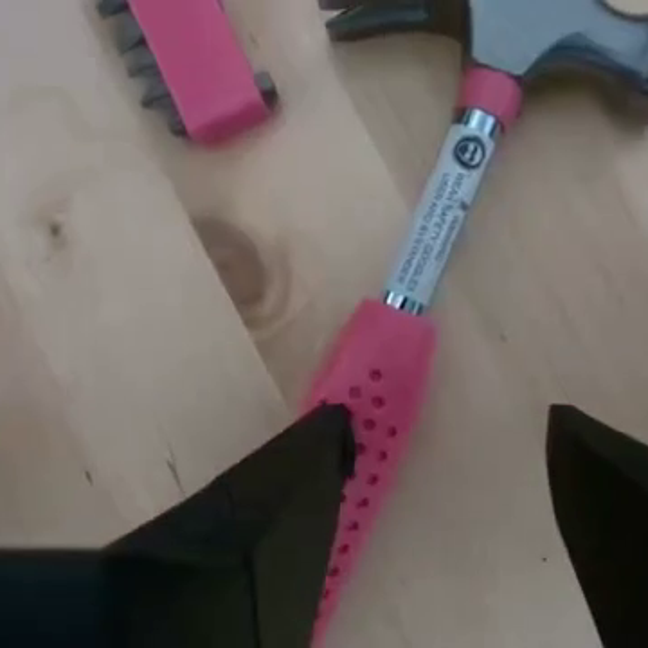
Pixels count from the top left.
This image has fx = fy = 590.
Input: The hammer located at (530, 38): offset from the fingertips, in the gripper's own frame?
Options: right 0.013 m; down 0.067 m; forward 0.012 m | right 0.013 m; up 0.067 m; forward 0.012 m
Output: right 0.013 m; up 0.067 m; forward 0.012 m
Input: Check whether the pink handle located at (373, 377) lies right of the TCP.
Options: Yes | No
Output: No
